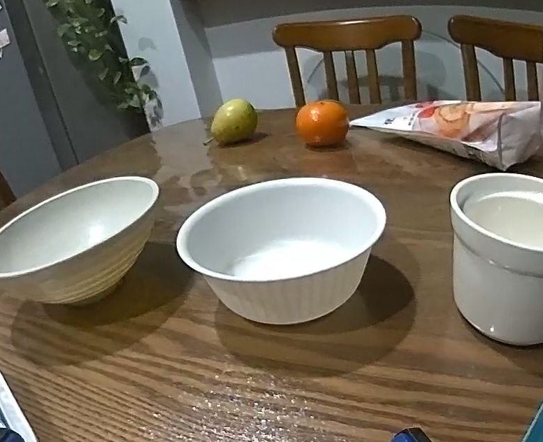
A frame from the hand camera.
- point x=252, y=438 camera depth: 16.8 cm
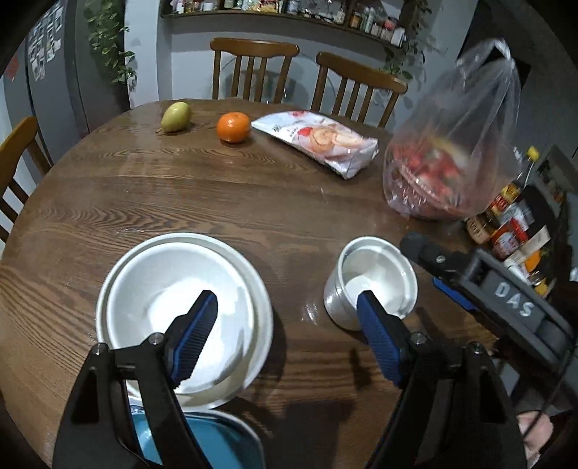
- point x=210, y=187 camera depth: 28.6 cm
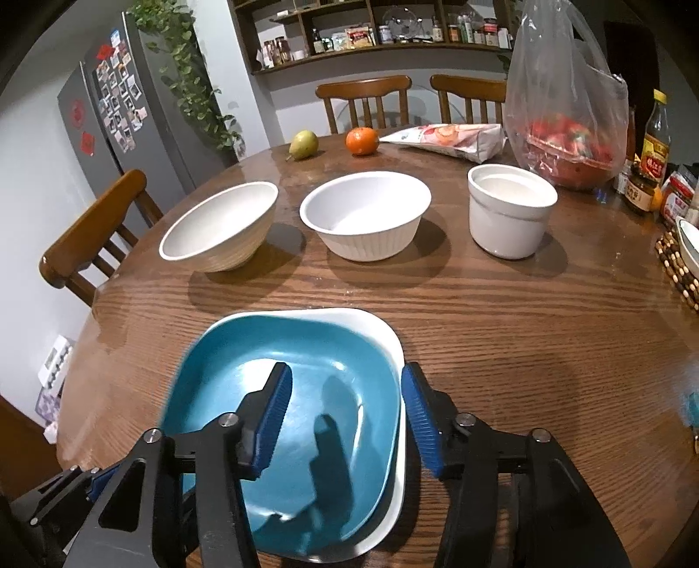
- point x=565, y=212 camera depth: 24.7 cm
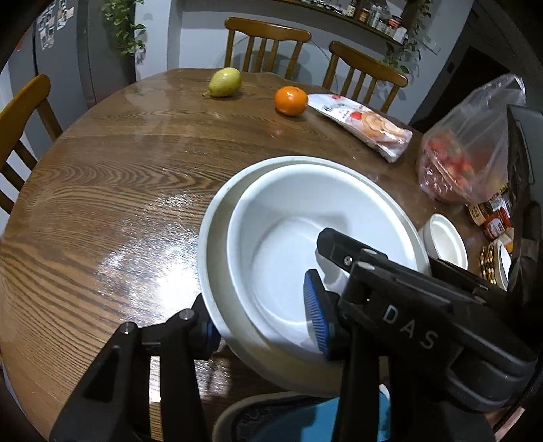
- point x=410, y=324 camera depth: 4.3 cm
